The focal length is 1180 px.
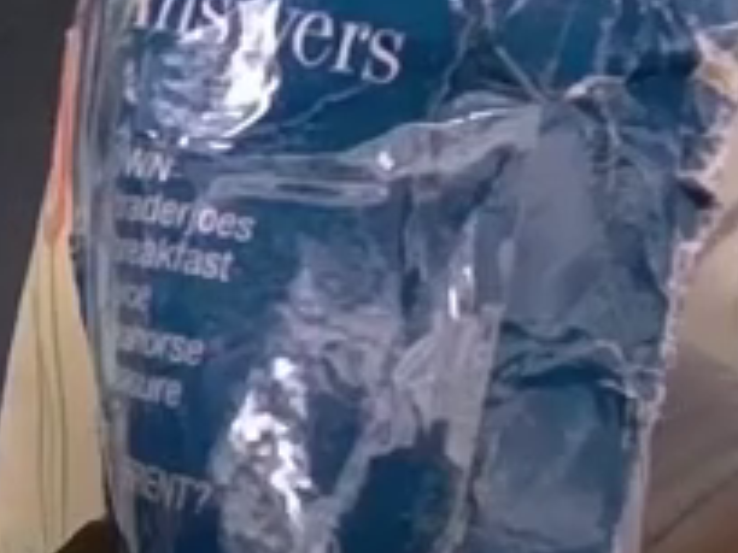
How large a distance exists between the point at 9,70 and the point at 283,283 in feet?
0.997

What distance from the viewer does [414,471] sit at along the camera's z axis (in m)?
0.068

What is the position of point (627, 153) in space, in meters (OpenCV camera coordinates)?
(0.014, -0.007, 0.070)

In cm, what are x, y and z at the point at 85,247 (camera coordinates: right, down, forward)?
(-1.8, -0.2, 7.3)

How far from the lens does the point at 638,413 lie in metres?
0.070

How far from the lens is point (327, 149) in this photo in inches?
2.67

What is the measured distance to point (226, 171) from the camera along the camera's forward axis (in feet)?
0.222

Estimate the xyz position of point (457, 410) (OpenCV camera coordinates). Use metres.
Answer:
(0.005, 0.008, 0.068)

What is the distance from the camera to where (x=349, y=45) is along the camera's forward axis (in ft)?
0.223

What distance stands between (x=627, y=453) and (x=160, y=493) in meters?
0.027

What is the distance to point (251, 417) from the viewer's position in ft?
0.221

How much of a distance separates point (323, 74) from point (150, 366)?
20 mm

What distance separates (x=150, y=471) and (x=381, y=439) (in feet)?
0.045

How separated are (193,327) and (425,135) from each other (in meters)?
0.017

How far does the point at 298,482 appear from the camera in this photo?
0.067m

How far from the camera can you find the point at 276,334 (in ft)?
0.221

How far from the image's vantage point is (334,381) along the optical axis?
0.221 feet
